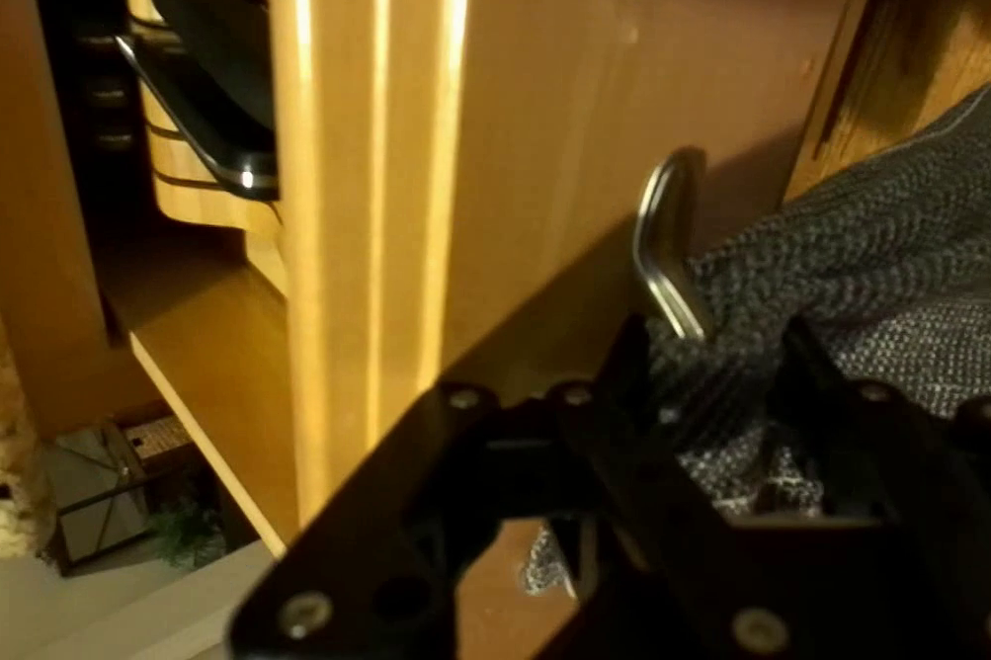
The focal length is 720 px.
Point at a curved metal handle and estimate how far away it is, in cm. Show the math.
Position in the image: (672, 206)
Edge pixels: (666, 157), (674, 330)
Apparent span = sqrt((674 - 666)**2 + (330 - 157)**2) = 173 px
Actual span ~ 3.9 cm
Distance from the camera = focal length * actual span / apparent span = 720 * 3.9 / 173 = 16.2 cm
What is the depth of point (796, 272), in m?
0.169
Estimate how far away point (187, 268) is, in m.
0.384
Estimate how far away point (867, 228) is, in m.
0.178
